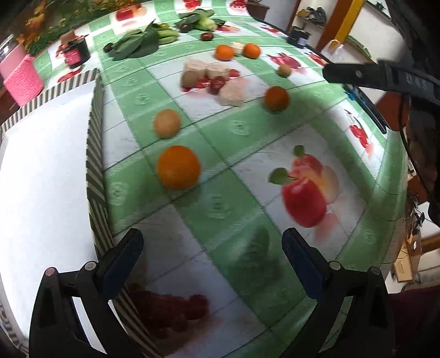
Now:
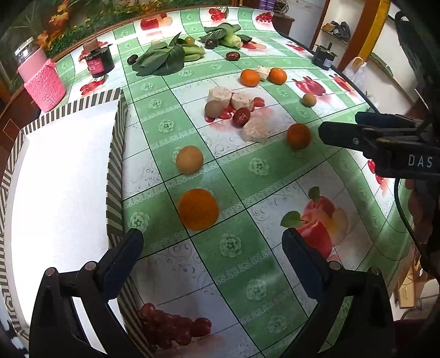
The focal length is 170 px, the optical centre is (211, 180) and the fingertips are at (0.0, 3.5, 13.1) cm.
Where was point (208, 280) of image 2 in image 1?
[197, 248]
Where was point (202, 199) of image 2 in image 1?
[182, 159]
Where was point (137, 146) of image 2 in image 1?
[115, 120]
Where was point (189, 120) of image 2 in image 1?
[165, 92]
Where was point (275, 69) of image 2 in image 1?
[249, 44]
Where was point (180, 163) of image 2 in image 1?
[158, 128]
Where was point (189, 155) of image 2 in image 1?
[166, 118]
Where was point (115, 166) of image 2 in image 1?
[94, 141]
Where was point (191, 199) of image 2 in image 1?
[170, 160]
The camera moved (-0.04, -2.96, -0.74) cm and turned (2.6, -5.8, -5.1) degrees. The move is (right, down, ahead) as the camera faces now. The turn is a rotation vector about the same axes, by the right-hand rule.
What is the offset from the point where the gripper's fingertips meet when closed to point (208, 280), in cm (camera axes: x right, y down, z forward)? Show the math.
Same point in image 1: (197, 248)
Lens distortion: too large to triangulate
Depth: about 12.8 cm
Right of the camera: about -0.3 cm
Down from the camera: about 8.6 cm
From the fingertips = (right, down, depth) - fingertips = (-0.3, 8.6, 12.8) - (0.0, 3.5, 13.1) = (-0.3, 5.1, -0.3) cm
Would the fingertips close on that exact spot? no
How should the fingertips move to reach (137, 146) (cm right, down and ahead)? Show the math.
Same point in image 1: (115, 120)
Lens distortion: too large to triangulate
Depth: about 18.1 cm
Right of the camera: about -8.6 cm
Down from the camera: about -4.0 cm
From the fingertips = (right, down, depth) - fingertips = (-8.6, -4.0, 18.1) - (0.0, 3.5, 13.1) = (-8.6, -7.5, 5.0) cm
Would the fingertips close on that exact spot? no
